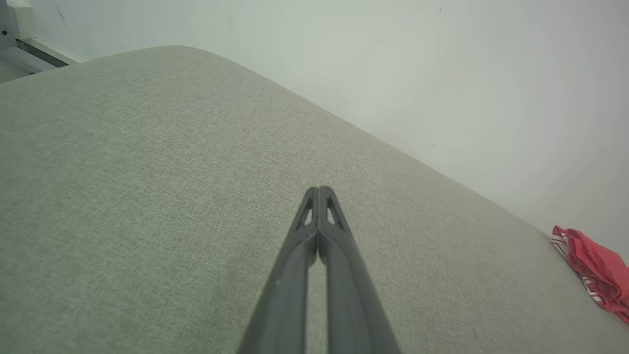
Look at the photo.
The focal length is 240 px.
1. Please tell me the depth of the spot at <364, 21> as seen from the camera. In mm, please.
517 mm from the camera.
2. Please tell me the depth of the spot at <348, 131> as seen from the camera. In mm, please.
423 mm from the camera.
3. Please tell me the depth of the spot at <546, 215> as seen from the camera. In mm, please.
709 mm from the camera.
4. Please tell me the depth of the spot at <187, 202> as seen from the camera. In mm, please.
189 mm from the camera.
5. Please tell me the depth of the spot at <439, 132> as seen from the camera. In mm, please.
626 mm from the camera.
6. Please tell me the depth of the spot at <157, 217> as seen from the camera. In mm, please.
172 mm from the camera.
